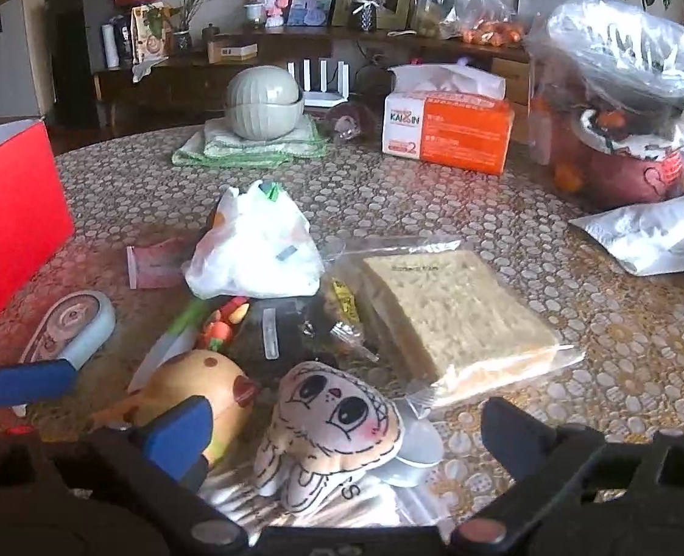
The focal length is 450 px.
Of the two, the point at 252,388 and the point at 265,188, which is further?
the point at 265,188

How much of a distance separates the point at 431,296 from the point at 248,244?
0.322 feet

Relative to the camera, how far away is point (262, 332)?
0.681 feet

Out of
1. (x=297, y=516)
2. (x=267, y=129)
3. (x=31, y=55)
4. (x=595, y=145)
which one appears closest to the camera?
(x=297, y=516)

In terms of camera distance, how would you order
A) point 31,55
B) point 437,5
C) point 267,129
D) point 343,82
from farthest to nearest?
point 31,55
point 343,82
point 437,5
point 267,129

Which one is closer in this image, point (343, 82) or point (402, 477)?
point (402, 477)

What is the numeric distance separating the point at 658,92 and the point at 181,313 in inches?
16.00

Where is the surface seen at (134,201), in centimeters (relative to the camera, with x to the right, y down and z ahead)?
(-19.3, -7.2, 38.9)

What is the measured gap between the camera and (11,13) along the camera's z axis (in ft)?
6.401

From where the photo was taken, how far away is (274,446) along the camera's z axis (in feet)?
0.489

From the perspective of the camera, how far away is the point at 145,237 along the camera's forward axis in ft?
1.107

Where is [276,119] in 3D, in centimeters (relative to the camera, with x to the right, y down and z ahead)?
(-6.9, -16.6, 45.2)

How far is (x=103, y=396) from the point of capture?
21.0 cm

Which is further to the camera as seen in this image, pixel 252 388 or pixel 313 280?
pixel 313 280

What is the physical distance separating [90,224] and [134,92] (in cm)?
199.1

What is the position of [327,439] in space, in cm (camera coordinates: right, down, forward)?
(-0.5, 5.2, 14.1)

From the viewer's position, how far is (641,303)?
27.1 centimetres

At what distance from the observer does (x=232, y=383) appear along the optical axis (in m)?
0.167

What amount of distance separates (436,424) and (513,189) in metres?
0.283

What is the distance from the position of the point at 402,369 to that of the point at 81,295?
202 millimetres

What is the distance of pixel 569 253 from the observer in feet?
1.055

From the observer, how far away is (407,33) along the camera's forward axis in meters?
1.418

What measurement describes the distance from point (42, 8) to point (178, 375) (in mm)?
3090
